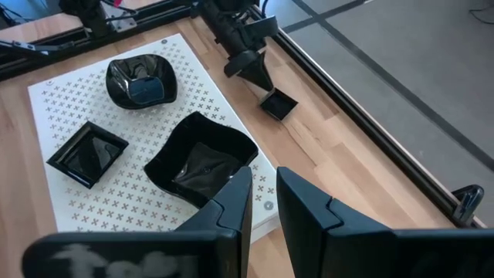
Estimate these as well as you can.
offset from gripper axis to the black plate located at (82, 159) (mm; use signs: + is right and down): (-194, 66)
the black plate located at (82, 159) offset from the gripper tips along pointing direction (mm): 158
